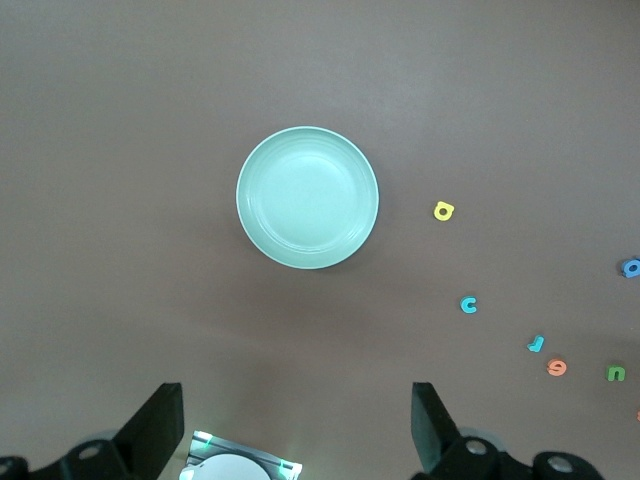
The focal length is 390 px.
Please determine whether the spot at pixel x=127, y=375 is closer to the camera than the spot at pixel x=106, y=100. No.
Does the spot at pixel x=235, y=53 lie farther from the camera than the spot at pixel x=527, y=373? No.
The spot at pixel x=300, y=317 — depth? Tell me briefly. Somewhere near 60.2 cm.
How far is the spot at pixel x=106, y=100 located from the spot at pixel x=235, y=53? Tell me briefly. About 19.9 cm.
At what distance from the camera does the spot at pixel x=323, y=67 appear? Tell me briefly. Roughly 51.8 cm.
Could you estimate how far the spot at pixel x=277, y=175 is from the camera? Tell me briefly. Roughly 54.9 cm from the viewpoint.
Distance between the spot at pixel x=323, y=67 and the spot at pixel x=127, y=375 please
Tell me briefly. About 57.8 cm.
